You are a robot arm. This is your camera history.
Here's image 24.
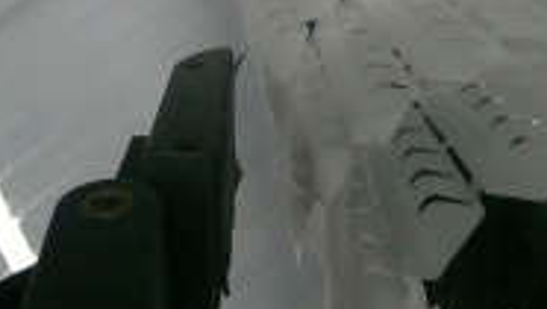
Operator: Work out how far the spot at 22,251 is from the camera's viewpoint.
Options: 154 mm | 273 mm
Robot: 154 mm
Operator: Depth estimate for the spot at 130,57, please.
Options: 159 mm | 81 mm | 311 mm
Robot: 159 mm
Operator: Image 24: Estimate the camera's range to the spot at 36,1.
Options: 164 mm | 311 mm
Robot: 164 mm
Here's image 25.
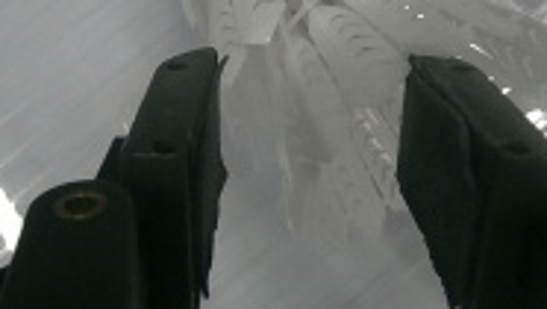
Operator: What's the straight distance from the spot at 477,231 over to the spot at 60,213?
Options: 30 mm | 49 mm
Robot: 49 mm
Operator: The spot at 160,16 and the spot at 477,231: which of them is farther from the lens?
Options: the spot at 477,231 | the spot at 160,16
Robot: the spot at 160,16
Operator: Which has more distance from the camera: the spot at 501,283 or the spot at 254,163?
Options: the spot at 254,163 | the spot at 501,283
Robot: the spot at 254,163
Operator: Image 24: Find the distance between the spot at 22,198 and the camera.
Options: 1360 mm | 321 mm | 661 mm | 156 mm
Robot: 156 mm
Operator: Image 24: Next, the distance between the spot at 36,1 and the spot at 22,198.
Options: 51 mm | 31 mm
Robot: 51 mm
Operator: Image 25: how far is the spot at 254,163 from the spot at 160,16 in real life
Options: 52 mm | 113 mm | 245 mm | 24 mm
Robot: 52 mm
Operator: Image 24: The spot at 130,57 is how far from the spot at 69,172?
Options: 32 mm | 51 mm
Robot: 32 mm
